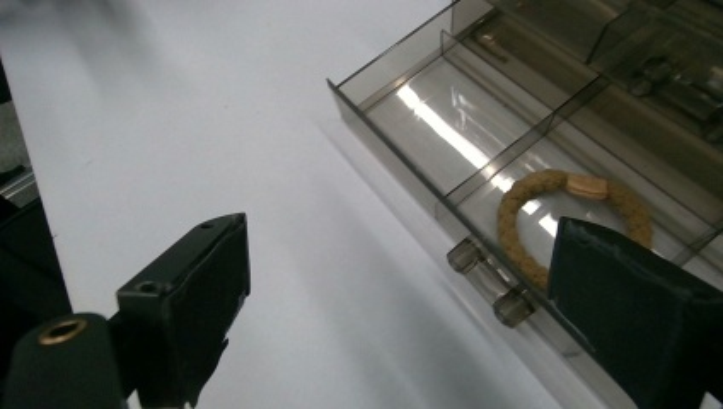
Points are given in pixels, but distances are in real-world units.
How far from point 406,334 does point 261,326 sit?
64 mm

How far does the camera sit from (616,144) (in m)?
0.167

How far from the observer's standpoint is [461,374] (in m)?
0.141

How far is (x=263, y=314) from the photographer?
165mm

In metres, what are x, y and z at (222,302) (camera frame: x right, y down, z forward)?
(-0.029, 0.020, 0.078)

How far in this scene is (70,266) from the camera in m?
0.193

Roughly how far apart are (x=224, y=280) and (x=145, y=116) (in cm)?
19.9

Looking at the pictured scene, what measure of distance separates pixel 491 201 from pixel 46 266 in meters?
0.345

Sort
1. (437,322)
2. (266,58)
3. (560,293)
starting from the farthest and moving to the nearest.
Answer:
1. (266,58)
2. (437,322)
3. (560,293)

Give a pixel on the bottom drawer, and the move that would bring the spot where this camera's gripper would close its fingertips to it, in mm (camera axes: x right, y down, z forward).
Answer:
(476, 161), offset (47, -30, 66)

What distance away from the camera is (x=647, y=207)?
154 millimetres

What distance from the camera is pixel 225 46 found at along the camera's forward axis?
0.804 feet

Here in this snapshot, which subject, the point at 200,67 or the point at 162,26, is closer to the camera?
the point at 200,67

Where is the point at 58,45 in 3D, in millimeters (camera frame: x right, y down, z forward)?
(-230, -123, 281)

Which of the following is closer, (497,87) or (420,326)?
(420,326)

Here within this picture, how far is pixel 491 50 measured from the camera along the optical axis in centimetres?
20.2

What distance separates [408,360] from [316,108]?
0.458 feet

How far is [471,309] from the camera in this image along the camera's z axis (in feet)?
0.494

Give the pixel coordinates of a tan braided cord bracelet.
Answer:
(546, 212)
